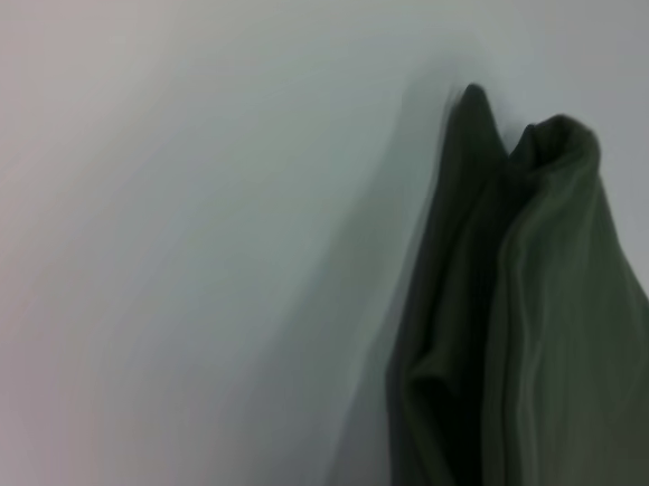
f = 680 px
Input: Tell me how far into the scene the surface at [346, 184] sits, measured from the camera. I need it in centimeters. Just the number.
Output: 23.1
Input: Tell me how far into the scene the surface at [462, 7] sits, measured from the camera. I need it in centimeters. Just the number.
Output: 30.0
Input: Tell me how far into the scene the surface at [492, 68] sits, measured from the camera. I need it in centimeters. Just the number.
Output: 32.0
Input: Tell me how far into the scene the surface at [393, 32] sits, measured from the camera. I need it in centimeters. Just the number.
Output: 25.8
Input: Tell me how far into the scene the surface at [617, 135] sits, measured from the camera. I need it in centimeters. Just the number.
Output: 42.5
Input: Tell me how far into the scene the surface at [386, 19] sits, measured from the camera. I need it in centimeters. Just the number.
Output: 25.6
